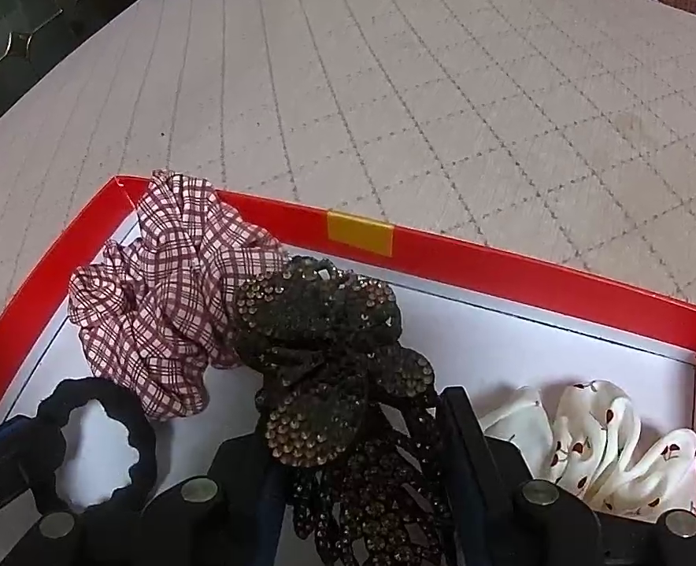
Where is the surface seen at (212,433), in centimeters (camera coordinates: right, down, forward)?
(-4.5, 5.0, 15.2)

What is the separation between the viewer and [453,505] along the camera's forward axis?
0.083 m

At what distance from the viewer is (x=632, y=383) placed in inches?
5.43

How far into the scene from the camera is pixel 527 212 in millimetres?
194

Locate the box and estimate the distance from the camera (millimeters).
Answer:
[530, 275], 148 millimeters

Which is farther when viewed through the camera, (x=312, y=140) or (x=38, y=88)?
(x=38, y=88)

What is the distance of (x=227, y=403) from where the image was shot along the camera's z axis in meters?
0.158

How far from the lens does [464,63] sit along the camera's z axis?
0.268m

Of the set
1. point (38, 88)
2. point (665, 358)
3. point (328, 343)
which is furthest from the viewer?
point (38, 88)

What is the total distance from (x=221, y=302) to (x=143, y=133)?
193 millimetres

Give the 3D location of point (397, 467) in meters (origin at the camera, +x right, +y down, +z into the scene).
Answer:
(0.010, 0.038, 0.095)

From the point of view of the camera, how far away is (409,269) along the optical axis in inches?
6.75

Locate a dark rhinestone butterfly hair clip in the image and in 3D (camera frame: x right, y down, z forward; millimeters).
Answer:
[333, 361], at (-3, 17, 104)

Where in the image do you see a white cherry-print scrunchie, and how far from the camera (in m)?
[601, 448], 0.102 m

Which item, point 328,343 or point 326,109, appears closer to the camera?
point 328,343

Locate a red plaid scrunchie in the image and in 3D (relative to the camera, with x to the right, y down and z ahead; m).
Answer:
[168, 306], at (-0.059, 0.008, 0.150)

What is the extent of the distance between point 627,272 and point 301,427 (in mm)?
146

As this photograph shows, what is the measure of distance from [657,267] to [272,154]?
7.55 inches

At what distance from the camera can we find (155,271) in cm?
15.5

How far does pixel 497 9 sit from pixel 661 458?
1.058 feet

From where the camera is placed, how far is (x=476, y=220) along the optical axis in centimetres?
19.5
